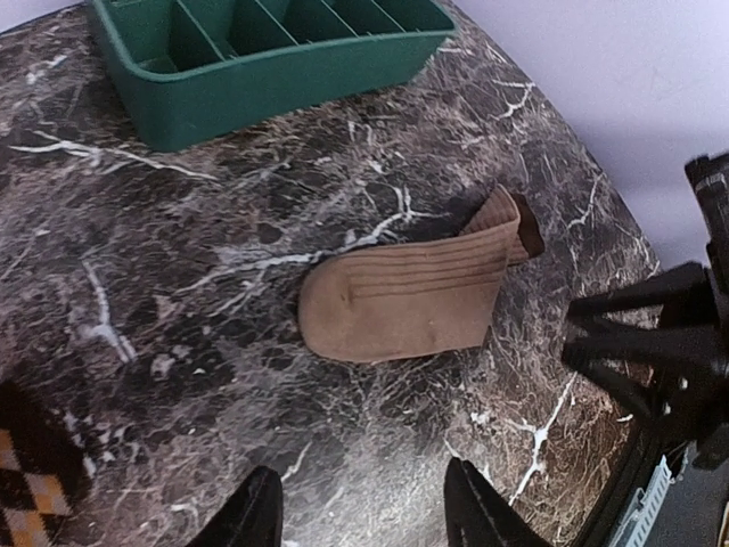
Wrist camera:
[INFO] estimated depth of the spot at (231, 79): 21.0 centimeters
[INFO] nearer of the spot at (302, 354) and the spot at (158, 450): The spot at (158, 450)
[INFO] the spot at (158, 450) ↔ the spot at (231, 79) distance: 22.1 centimeters
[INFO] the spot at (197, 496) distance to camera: 18.4 centimeters
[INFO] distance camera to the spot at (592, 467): 29.5 centimeters
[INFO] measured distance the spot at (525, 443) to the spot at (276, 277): 23.4 centimeters
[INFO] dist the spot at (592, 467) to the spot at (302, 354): 29.8 centimeters
